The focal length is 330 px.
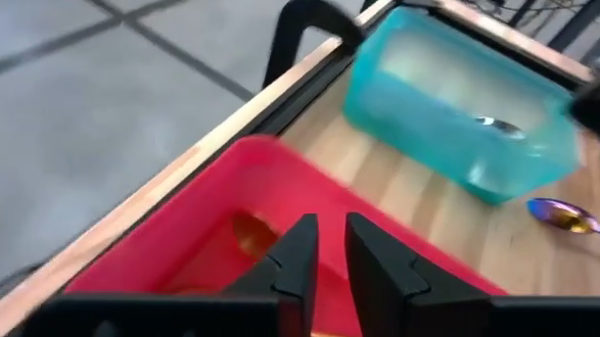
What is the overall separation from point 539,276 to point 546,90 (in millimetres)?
173

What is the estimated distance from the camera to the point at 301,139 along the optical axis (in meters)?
0.27

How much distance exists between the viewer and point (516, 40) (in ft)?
1.50

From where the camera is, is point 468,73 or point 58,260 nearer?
point 58,260

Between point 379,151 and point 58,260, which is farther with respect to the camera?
point 379,151

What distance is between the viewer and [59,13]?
5.139 feet

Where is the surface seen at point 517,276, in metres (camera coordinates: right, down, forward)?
(0.164, 0.081, 0.243)

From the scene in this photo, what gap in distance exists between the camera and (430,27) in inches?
13.28

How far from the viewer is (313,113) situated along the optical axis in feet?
0.97

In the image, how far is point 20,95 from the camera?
1241 mm

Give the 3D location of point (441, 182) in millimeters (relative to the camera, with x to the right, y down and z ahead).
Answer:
(122, 12, 283)

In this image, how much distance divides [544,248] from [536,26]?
238.1cm

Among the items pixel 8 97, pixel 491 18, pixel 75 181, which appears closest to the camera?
pixel 491 18

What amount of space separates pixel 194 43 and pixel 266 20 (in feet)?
1.57

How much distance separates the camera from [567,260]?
0.26 metres

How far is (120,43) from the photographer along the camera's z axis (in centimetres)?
152.8

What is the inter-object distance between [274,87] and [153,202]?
141mm

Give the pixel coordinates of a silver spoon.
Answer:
[497, 126]
